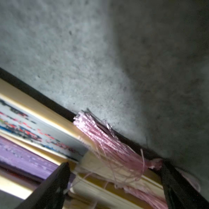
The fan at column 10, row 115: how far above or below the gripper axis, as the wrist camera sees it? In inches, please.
up 1.7
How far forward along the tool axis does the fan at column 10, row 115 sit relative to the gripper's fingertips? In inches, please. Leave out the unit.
0.2
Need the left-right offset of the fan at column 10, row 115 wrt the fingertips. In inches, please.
left 2.9
